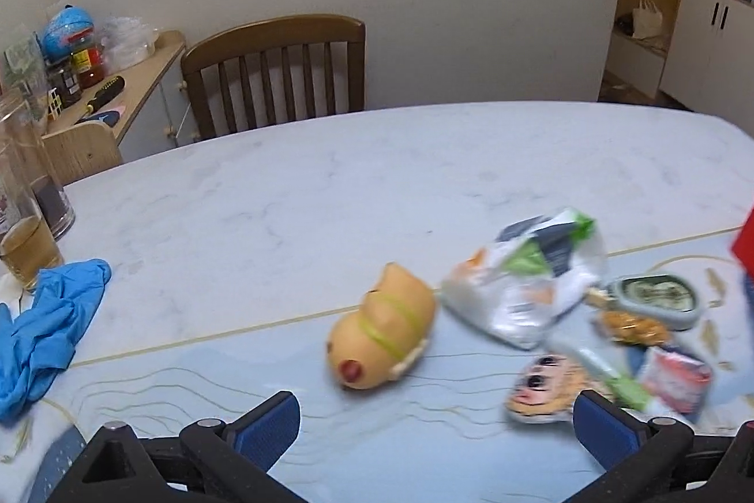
Q1. Range to the yellow plush toy? A rough figure will do.
A1. Around 23 centimetres

Q2. Determine the length of the yellow plush toy. A rough figure will do.
A2. Around 8 centimetres

Q3. Work out how far the wooden chair is from the camera's viewpoint. A rough figure will do.
A3. Around 84 centimetres

Q4. Determine the physical width of the yellow plush toy. A rough figure will do.
A4. Around 4 centimetres

Q5. Using depth, how far is the yellow plush toy at [381, 326] from the wooden chair at [277, 37]? A rough figure will do.
A5. Around 94 centimetres

